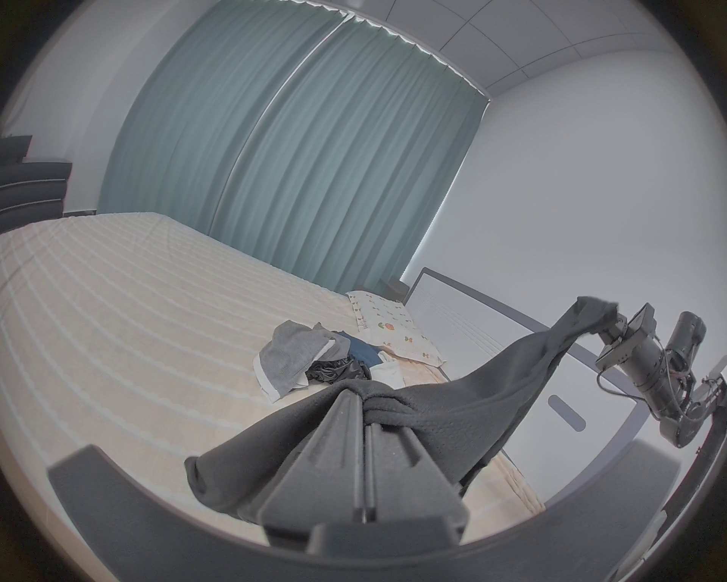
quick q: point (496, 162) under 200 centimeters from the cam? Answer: Yes.
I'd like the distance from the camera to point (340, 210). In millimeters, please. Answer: 1510
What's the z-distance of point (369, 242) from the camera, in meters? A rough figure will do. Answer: 1.68
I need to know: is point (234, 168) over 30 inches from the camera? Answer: Yes.
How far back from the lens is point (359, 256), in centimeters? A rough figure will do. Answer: 171
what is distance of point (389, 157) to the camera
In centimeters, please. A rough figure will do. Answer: 144
